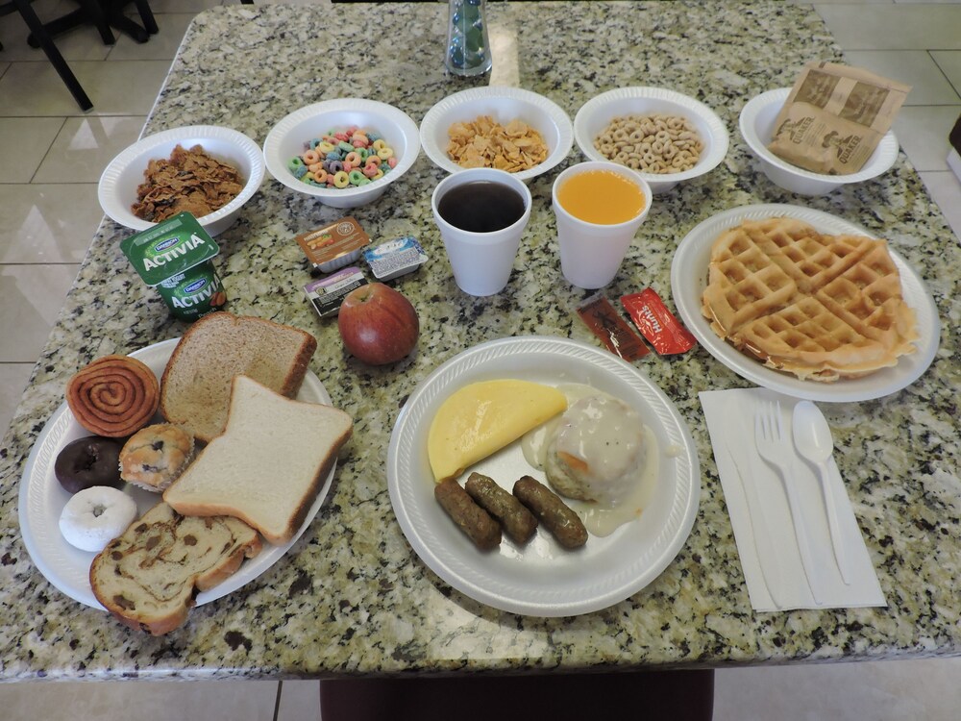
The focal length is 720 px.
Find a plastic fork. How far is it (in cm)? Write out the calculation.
Location: (777, 459)
Endpoints: (764, 405), (820, 605)
Size in pixels = √((820 − 764)² + (605 − 405)²) = 208 px
True size ≈ 14.6 cm
Distance from the camera = focal length × true size ÷ size in pixels = 720 × 14.6 ÷ 208 = 50.5 cm
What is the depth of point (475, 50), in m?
0.746
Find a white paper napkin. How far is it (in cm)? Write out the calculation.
Location: (776, 513)
Endpoints: (715, 390), (834, 606)
Size in pixels = √((834 − 715)² + (606 − 390)²) = 247 px
True size ≈ 16.3 cm
Distance from the camera = focal length × true size ÷ size in pixels = 720 × 16.3 ÷ 247 = 47.5 cm
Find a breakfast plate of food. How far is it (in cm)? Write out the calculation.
Location: (56, 498)
Endpoints: (21, 518), (335, 463)
Size in pixels = √((335 − 21)² + (518 − 463)²) = 319 px
True size ≈ 20.5 cm
Distance from the camera = focal length × true size ÷ size in pixels = 720 × 20.5 ÷ 319 = 46.3 cm
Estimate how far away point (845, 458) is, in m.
0.512
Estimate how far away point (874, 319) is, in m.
0.553
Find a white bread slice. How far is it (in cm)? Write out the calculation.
Location: (263, 462)
Endpoints: (184, 514), (336, 409)
Size in pixels = √((336 − 184)² + (514 − 409)²) = 185 px
True size ≈ 12.4 cm
Distance from the camera = focal length × true size ÷ size in pixels = 720 × 12.4 ÷ 185 = 48.3 cm
